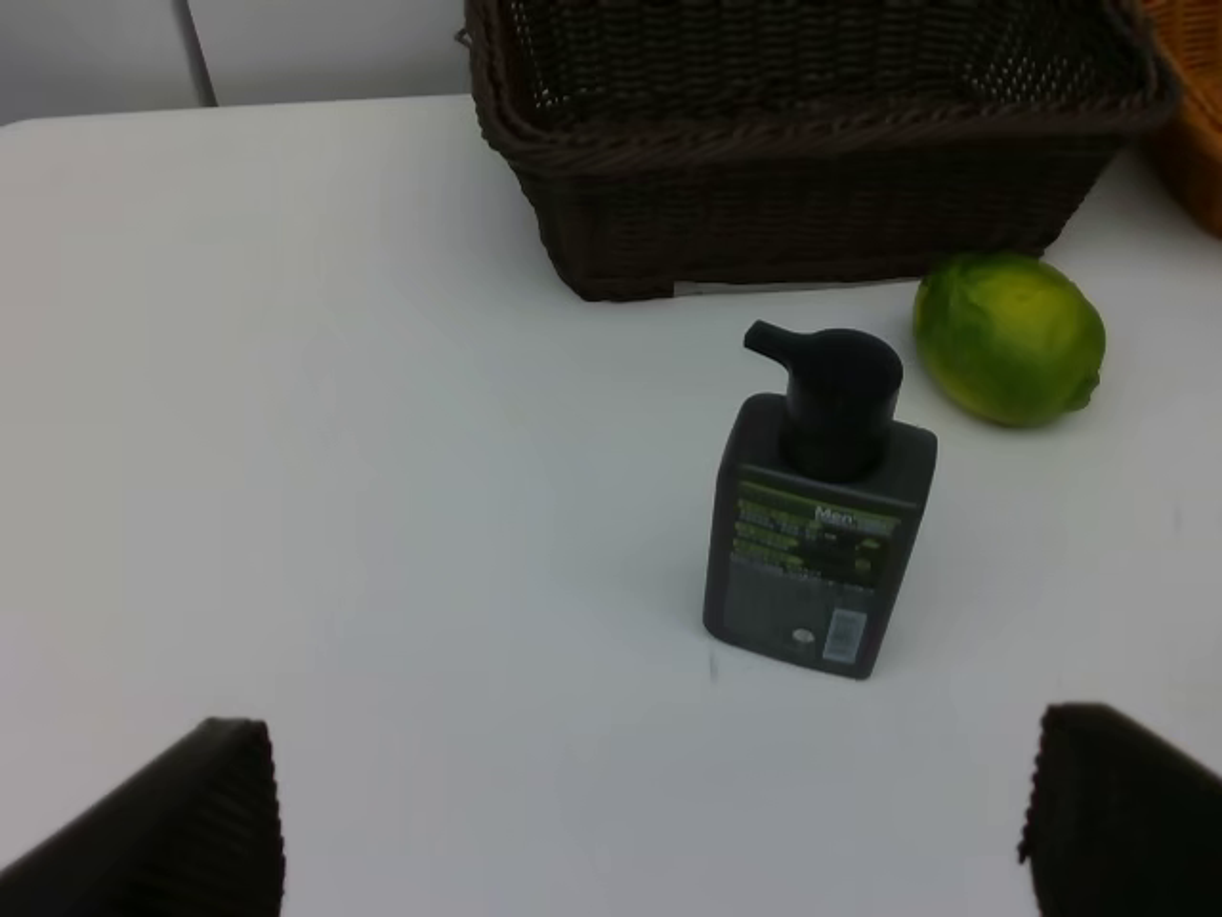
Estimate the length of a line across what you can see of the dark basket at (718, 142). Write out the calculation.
Actual size ≈ 25.9 cm
Edge pixels: (497, 149), (1117, 149)
Size in pixels = 1117 − 497 = 620 px
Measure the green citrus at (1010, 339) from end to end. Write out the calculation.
Actual size ≈ 6.9 cm
Edge pixels: (1010, 255), (1010, 425)
Size in pixels = 425 − 255 = 170 px
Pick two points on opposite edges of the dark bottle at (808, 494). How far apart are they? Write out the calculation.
Actual size ≈ 6.1 cm
Edge pixels: (718, 477), (920, 517)
Size in pixels = √((920 − 718)² + (517 − 477)²) = 206 px
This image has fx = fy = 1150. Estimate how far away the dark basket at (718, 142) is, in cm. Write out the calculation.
Depth = focal length × actual size ÷ size in pixels = 1150 × 25.9 ÷ 620 = 48.0 cm
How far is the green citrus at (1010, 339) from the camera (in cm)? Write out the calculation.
Depth = focal length × actual size ÷ size in pixels = 1150 × 6.9 ÷ 170 = 46.7 cm
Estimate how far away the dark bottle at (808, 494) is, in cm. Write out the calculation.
Depth = focal length × actual size ÷ size in pixels = 1150 × 6.1 ÷ 206 = 34.1 cm
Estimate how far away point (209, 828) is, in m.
0.103
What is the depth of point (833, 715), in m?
0.404
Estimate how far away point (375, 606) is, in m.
0.430
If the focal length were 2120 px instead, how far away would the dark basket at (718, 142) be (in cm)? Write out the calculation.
Depth = focal length × actual size ÷ size in pixels = 2120 × 25.9 ÷ 620 = 88.6 cm
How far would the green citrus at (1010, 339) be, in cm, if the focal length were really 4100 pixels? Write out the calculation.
Depth = focal length × actual size ÷ size in pixels = 4100 × 6.9 ÷ 170 = 166.4 cm
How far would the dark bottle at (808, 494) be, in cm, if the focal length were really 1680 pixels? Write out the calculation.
Depth = focal length × actual size ÷ size in pixels = 1680 × 6.1 ÷ 206 = 49.7 cm
